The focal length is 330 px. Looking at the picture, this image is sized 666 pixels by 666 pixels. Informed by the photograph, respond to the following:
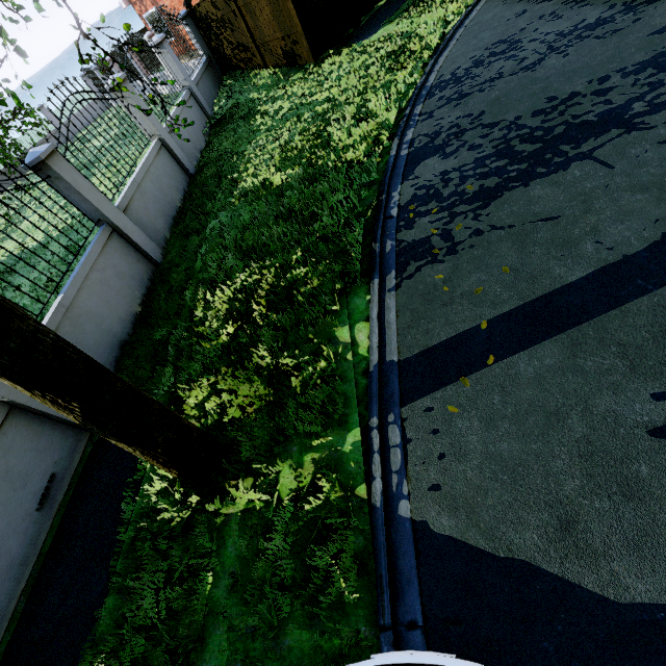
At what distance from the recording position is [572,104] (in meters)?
4.75

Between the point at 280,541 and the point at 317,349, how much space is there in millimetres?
2071

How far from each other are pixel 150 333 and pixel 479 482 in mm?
5391

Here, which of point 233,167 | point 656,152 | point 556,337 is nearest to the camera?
point 556,337

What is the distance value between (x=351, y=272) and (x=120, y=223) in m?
4.95

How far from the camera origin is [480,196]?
4.49 m

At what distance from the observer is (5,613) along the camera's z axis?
363 centimetres

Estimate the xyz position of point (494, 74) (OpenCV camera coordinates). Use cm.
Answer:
(295, -471, 607)

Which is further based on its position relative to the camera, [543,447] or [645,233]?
[645,233]

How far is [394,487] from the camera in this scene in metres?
2.95

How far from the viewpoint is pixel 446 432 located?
3.02m

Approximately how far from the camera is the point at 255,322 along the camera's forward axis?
4672 mm

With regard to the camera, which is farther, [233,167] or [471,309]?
[233,167]

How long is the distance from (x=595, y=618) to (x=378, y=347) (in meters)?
2.62

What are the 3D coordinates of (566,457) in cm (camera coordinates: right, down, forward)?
(179, 95, 256)

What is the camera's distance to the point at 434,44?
7.83 meters

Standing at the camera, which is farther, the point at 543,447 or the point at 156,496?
the point at 156,496

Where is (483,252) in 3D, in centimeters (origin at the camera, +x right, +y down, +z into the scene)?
(179, -96, 395)

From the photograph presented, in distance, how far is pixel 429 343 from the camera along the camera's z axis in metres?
3.59

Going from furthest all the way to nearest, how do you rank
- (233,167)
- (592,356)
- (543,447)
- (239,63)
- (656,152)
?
1. (239,63)
2. (233,167)
3. (656,152)
4. (592,356)
5. (543,447)

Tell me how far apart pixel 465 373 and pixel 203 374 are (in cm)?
329

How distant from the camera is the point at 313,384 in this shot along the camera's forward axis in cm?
389

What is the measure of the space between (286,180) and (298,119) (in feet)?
10.1
